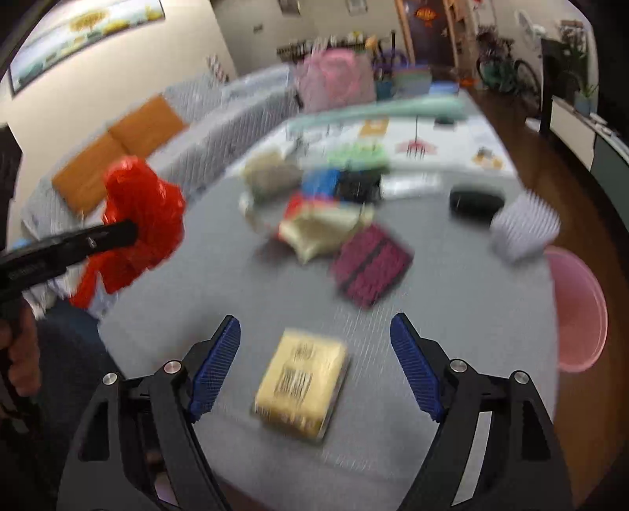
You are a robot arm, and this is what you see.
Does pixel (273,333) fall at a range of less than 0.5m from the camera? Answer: Yes
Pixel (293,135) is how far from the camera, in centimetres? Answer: Pixel (293,135) sits about 57.5cm away.
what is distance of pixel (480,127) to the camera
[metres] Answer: It's 0.402m away.
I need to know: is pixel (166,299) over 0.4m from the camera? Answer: No
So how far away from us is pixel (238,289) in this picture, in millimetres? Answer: Pixel (238,289) sits about 263mm away.
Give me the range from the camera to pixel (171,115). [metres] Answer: 1.265m from the camera.
